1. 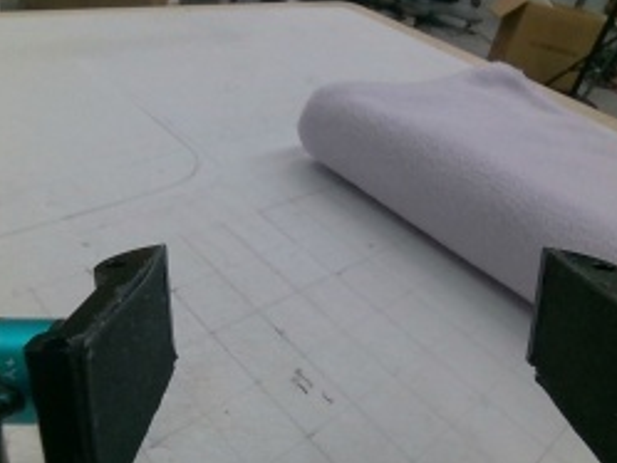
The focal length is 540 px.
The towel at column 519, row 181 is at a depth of 21.3 cm.
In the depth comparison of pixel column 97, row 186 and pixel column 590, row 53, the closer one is pixel column 97, row 186.
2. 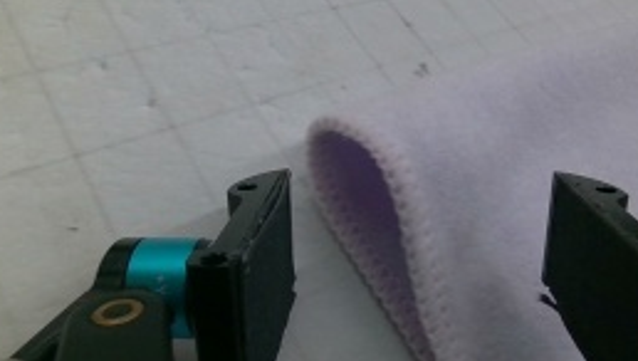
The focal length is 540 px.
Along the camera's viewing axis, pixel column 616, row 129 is 16.0 cm out.
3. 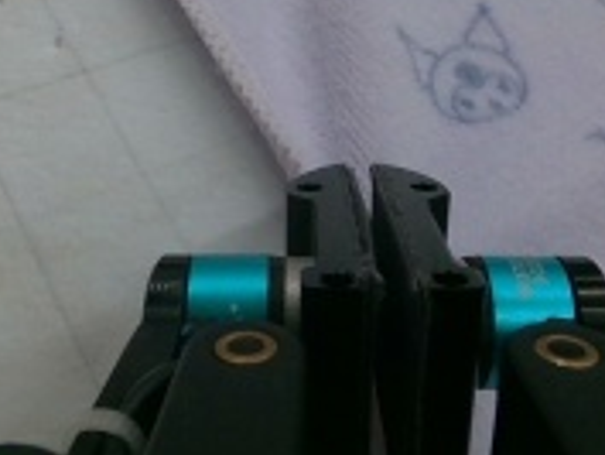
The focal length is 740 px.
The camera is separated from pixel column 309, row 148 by 12.2 cm.
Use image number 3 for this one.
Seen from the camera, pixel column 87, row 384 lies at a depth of 10.1 cm.
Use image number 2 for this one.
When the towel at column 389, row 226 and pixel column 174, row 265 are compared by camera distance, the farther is the towel at column 389, row 226.
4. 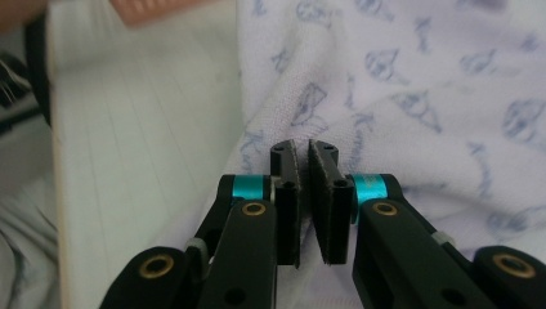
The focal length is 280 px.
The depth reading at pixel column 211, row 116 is 25.6 cm.
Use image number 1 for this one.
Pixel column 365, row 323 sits 19.6 cm from the camera.
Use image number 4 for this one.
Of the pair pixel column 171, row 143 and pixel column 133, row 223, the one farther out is pixel column 171, row 143.
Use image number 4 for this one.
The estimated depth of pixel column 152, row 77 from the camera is 30.5 cm.
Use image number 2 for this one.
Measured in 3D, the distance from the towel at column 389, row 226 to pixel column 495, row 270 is 2.4 cm.
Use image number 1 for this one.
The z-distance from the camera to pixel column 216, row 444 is 14.5 cm.
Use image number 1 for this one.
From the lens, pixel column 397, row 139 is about 23.9 cm away.
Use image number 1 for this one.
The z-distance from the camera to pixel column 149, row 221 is 21.8 cm.
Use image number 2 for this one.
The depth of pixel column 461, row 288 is 9.5 cm.
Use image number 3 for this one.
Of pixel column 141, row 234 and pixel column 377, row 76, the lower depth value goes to pixel column 141, row 234.
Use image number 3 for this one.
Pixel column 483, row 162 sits 13.4 cm from the camera.
